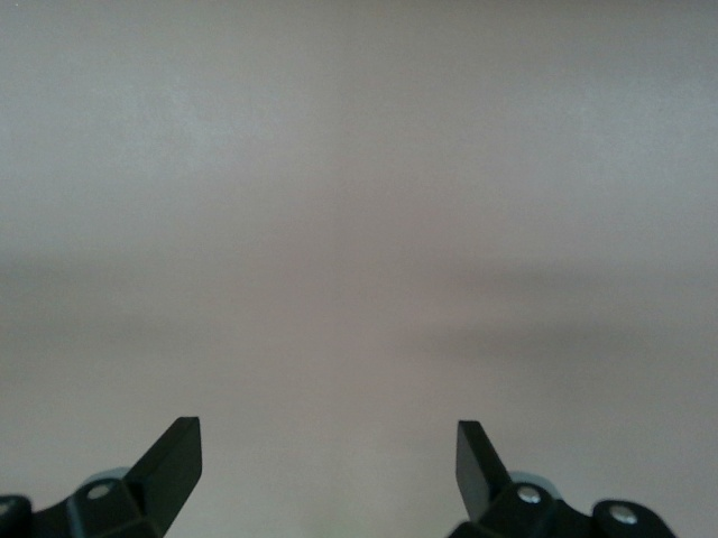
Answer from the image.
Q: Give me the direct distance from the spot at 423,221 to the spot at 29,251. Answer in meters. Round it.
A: 0.51 m
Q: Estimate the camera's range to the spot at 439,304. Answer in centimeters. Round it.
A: 56 cm
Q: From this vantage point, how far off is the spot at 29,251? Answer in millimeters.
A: 562 mm
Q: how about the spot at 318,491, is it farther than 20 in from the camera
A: Yes
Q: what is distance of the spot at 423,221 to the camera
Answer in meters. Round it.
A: 0.54 m
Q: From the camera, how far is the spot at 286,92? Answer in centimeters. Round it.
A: 52 cm
